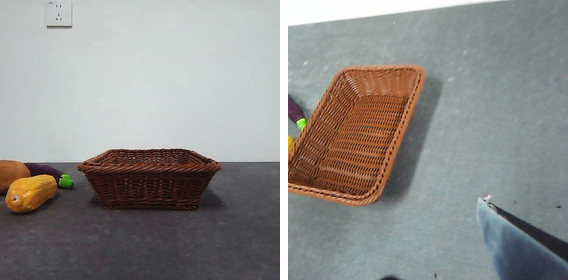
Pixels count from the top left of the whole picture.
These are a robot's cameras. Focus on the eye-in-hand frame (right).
The basket seen at column 356, row 131 is on the left or the right of the end effector? Use a full sentence.
The basket seen at column 356, row 131 lies to the gripper's left.
how far till the fingertips are even with the basket seen at column 356, row 131
No need to be exact. Use a full sentence.
Along where the gripper points, the separation between its tips and the basket seen at column 356, row 131 is 42 centimetres.
